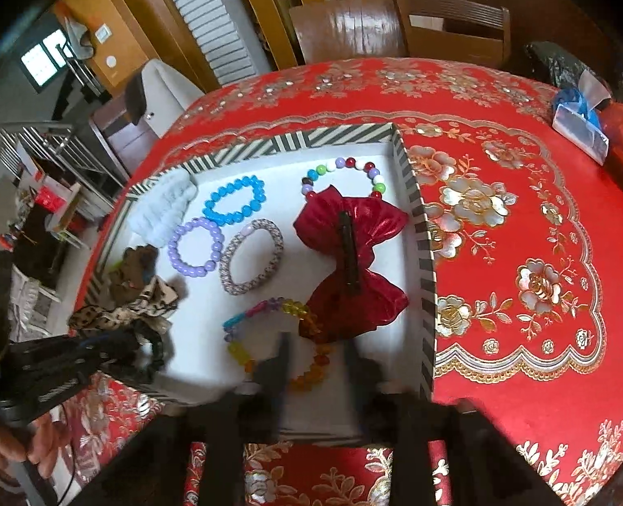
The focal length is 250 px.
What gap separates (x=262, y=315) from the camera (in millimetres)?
169

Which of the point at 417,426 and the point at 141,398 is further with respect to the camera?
the point at 141,398

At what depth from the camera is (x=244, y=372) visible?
15.1cm

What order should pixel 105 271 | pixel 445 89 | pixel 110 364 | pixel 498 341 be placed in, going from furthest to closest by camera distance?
pixel 445 89
pixel 105 271
pixel 110 364
pixel 498 341

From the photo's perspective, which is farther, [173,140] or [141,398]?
[173,140]

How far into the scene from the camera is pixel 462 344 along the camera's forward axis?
0.128 m

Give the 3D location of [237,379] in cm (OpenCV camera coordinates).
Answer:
(-5.1, 8.5, 15.0)

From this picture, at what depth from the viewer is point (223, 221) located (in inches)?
8.63

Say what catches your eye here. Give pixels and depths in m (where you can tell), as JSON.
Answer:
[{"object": "multicoloured bead bracelet", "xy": [270, 338]}, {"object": "red bow", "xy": [351, 265], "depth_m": 0.148}]

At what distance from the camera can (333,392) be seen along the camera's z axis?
0.132 meters

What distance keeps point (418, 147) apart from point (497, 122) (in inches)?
5.49

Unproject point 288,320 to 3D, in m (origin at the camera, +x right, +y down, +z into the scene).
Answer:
(-0.015, 0.045, 0.162)

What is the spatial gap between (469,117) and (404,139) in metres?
0.109

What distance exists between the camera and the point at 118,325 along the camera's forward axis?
185mm

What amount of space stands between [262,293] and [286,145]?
0.135m

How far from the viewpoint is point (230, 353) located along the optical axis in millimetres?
161

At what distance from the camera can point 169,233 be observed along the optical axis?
9.04 inches

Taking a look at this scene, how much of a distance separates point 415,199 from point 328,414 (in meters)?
0.144
